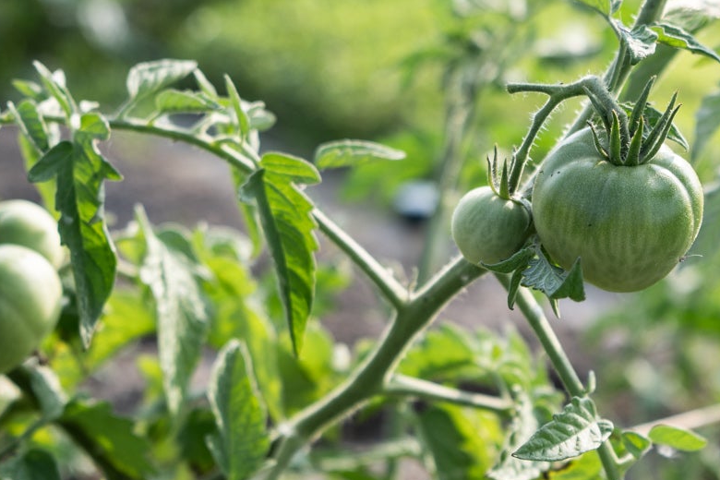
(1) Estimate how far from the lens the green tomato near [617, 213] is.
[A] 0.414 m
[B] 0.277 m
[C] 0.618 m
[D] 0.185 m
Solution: [C] 0.618 m
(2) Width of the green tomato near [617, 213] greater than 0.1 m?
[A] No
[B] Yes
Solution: [A] No
